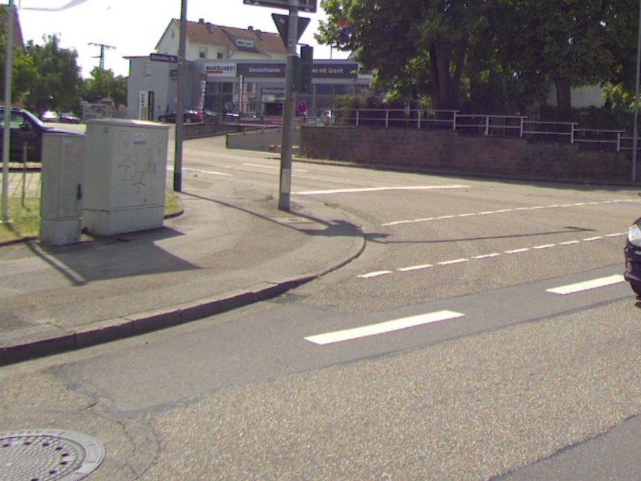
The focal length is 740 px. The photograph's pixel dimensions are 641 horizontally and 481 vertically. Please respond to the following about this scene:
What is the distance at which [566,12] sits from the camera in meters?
31.1

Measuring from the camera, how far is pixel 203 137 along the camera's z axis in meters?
52.5

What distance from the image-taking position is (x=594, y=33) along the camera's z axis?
102ft

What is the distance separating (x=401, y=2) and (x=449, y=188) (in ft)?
49.9

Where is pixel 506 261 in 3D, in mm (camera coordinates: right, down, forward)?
(2433, 272, 9546)

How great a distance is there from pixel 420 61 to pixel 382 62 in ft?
17.6

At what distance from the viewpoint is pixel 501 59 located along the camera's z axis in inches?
1564

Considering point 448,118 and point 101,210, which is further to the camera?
point 448,118

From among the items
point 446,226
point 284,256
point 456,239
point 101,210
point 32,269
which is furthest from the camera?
point 446,226

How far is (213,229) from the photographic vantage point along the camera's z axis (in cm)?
1138

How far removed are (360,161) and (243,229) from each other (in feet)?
80.9

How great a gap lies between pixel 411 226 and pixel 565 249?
338cm

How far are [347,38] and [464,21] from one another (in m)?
6.43

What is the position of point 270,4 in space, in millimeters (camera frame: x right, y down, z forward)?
(-974, -4407, 14004)

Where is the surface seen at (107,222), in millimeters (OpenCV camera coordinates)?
(-2939, -265, 10524)

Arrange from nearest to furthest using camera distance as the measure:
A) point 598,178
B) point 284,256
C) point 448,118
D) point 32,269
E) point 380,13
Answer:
point 32,269 < point 284,256 < point 598,178 < point 380,13 < point 448,118

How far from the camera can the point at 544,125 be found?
3538cm

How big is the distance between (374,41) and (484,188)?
15.1 metres

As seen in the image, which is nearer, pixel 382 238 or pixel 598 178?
pixel 382 238

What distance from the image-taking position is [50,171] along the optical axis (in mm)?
9638

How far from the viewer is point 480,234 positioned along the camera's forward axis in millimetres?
12239

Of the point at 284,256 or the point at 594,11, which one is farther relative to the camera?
the point at 594,11

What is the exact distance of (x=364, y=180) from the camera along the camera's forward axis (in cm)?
2362
